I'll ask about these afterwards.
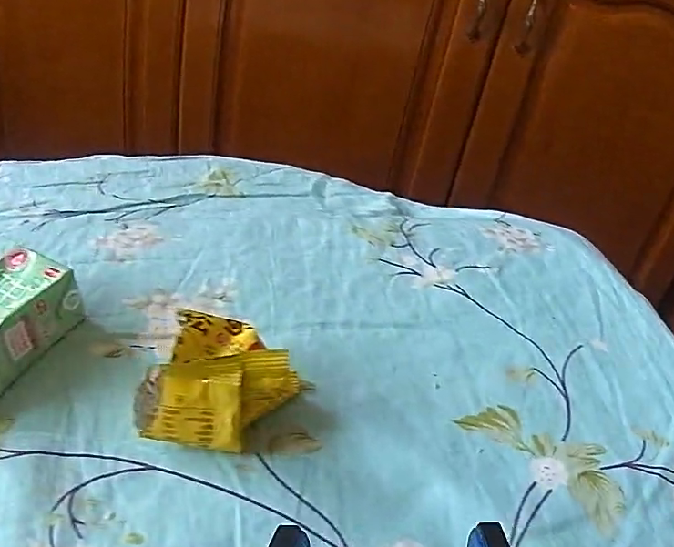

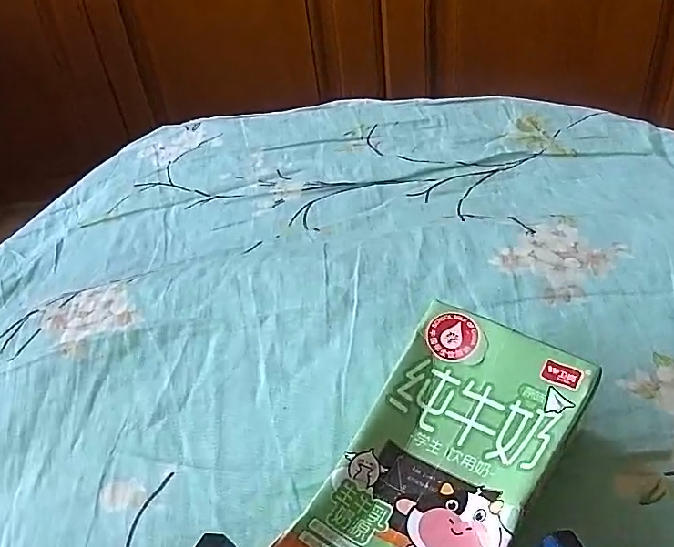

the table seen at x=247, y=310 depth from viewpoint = 0.199 m
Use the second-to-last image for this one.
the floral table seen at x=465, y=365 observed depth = 0.282 m
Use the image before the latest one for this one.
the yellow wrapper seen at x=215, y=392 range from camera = 0.203 m
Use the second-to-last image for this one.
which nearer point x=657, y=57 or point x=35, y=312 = Point x=35, y=312
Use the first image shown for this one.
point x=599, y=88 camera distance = 0.756 m
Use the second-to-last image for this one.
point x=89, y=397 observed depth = 0.232 m
